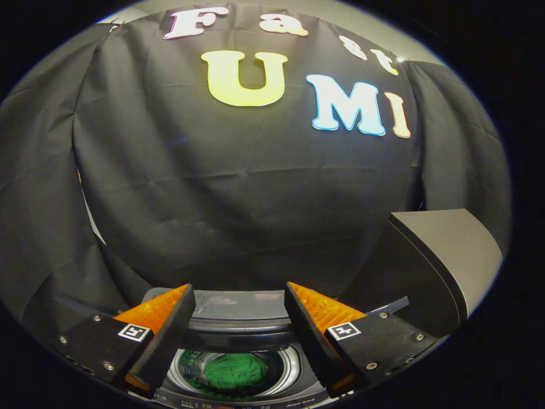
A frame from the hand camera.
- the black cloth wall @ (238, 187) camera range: 65.0 centimeters.
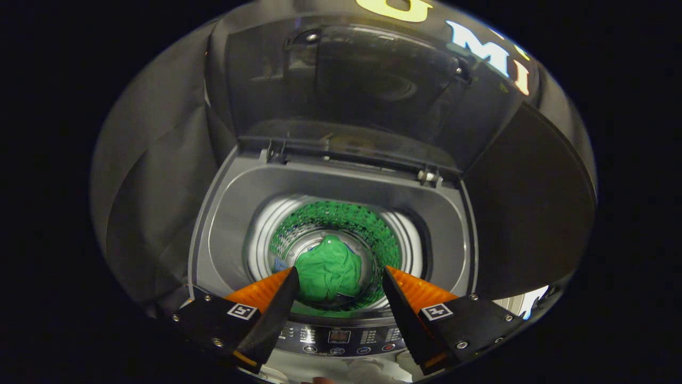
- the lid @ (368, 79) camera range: 16.5 centimeters.
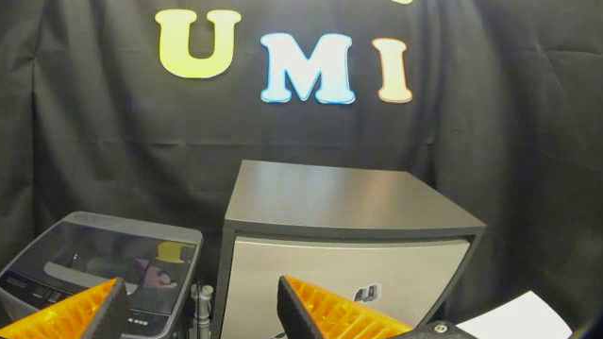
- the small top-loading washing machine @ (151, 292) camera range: 46.8 centimeters.
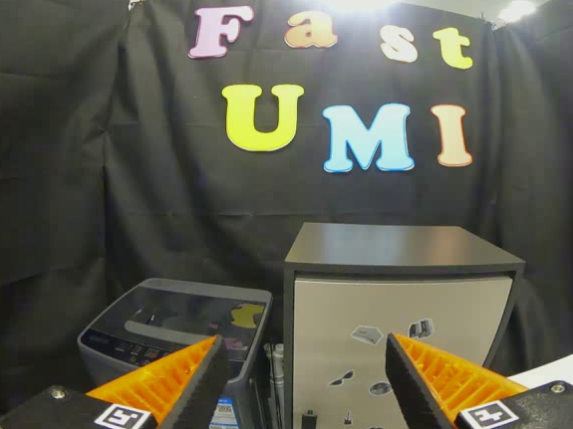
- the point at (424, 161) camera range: 120.4 centimeters.
